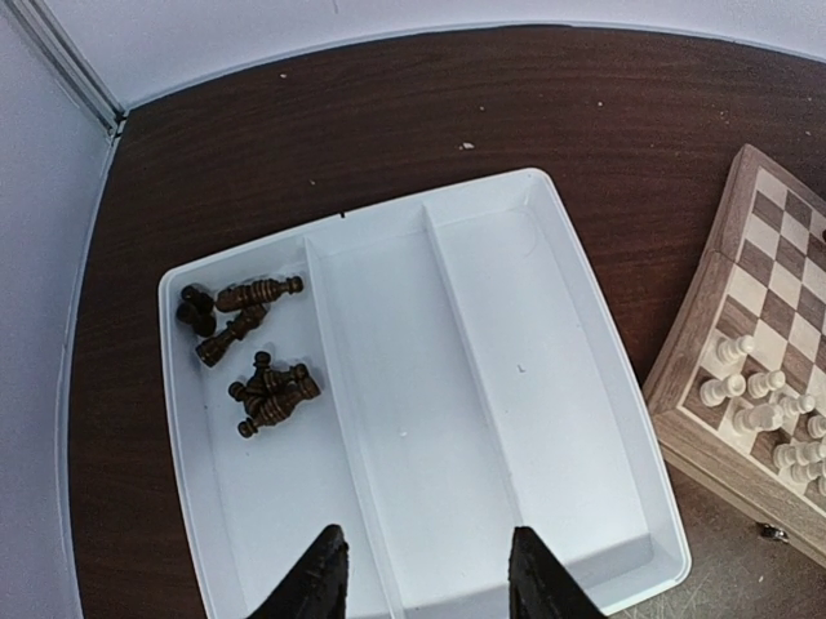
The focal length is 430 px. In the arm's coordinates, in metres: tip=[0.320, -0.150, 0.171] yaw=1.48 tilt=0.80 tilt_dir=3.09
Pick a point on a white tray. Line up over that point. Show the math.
White tray: at (569, 424)
Where the gripper would land: (441, 510)
Gap right in the picture ≈ 0.079 m
Gap up in the picture ≈ 0.049 m
Picture right, in the arm's axes = (cos(yaw), sin(yaw)) = (cos(1.48), sin(1.48)) = (0.091, 0.996)
Picture up, in the arm's axes = (-sin(yaw), cos(yaw)) = (-0.996, 0.091)
Move = gap right * picture right + gap up * picture up = 0.079 * (0.091, 0.996) + 0.049 * (-0.996, 0.091) = (-0.042, 0.083) m
Target = tip + move = (0.320, -0.150) + (-0.042, 0.083) = (0.278, -0.067) m
Length of the move = sqrt((-0.042)^2 + 0.083^2) = 0.093 m
Lined up before moving (within 0.02 m)? 0.093 >= 0.02, so no
